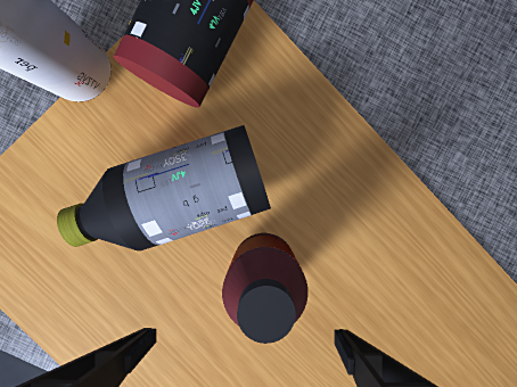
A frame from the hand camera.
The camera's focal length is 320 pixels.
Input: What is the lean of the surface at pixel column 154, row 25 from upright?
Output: About 81 deg
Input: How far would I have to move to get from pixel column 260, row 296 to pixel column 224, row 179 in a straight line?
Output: About 8.1 cm
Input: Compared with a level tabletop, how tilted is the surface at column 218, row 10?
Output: About 45 deg
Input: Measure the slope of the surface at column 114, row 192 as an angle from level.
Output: About 20 deg
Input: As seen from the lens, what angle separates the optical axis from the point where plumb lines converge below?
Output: About 1 deg
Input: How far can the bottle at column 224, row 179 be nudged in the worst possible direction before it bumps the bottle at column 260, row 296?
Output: About 1.9 cm
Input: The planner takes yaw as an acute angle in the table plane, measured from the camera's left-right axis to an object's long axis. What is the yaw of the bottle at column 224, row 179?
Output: About 18 deg
